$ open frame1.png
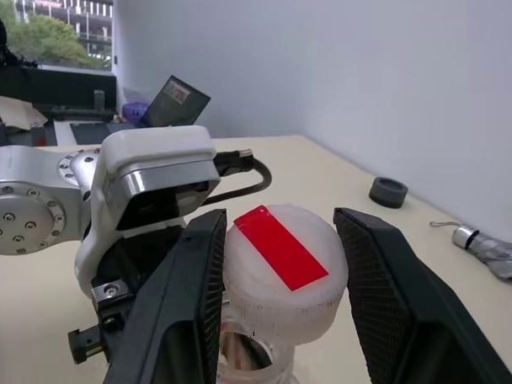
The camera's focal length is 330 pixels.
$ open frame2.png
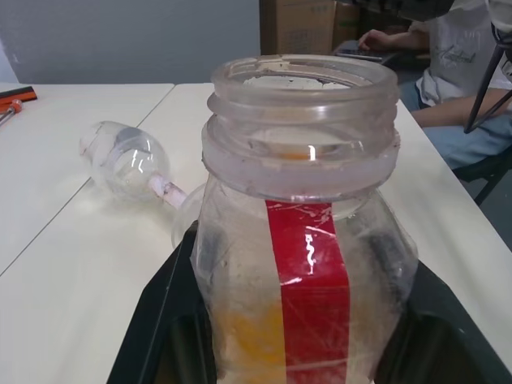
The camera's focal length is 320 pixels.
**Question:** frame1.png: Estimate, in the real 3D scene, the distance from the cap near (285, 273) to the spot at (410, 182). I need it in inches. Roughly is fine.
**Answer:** 28 inches.

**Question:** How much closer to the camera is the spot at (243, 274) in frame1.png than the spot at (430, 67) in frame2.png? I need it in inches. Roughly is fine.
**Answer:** 34 inches.

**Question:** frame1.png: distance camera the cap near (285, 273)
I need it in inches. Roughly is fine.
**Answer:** 3 inches.

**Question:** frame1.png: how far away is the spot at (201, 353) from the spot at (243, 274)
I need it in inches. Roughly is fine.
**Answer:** 1 inch.

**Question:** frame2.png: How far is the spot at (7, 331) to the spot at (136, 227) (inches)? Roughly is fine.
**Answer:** 5 inches.

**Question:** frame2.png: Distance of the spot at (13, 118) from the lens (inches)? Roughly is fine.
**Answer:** 21 inches.

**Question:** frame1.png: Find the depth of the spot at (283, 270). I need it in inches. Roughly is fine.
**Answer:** 3 inches.

